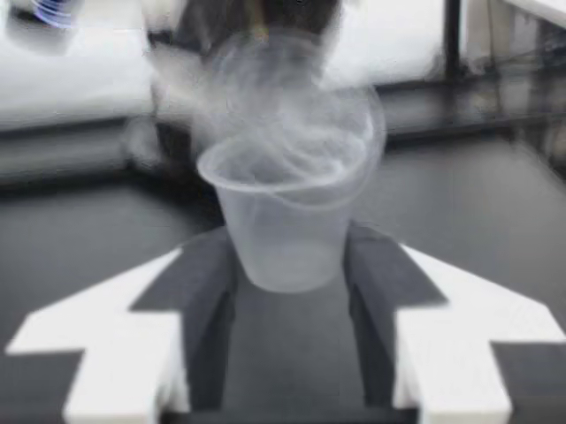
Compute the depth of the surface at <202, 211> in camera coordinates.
approx. 52.3 cm
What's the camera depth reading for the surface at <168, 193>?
approx. 55.8 cm
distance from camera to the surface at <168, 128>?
approx. 57.4 cm
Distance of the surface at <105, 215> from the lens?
approx. 53.5 cm
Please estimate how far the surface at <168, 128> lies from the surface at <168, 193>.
approx. 6.9 cm
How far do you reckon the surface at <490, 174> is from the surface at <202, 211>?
approx. 27.0 cm
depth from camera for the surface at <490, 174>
approx. 52.5 cm
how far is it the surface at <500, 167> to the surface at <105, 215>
approx. 37.7 cm
